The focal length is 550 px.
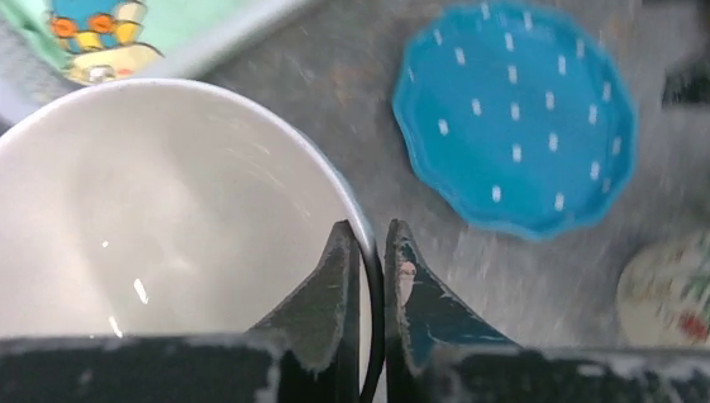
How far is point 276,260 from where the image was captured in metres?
0.166

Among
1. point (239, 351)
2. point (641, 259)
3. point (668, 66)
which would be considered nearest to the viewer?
point (239, 351)

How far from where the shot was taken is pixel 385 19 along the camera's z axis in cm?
43.8

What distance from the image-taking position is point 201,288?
17.2 centimetres

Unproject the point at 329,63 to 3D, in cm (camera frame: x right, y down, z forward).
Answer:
(-2.0, -10.7, 42.1)

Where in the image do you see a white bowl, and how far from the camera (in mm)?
(134, 226), 167 mm

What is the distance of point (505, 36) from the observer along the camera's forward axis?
0.438m

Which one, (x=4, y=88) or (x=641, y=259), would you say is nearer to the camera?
(x=4, y=88)

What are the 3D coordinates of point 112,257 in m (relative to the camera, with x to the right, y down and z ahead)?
(-0.073, 0.017, 0.168)

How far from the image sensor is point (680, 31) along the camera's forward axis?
48.1 cm

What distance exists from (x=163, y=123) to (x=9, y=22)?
0.930ft

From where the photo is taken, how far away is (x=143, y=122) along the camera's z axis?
0.148 meters

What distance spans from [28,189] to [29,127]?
0.019m

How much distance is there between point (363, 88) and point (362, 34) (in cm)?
4.7

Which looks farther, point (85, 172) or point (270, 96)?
point (270, 96)

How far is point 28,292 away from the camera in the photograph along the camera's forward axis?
0.156m

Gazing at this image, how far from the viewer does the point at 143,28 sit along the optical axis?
38.5 cm

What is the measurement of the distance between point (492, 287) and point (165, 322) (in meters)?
0.276
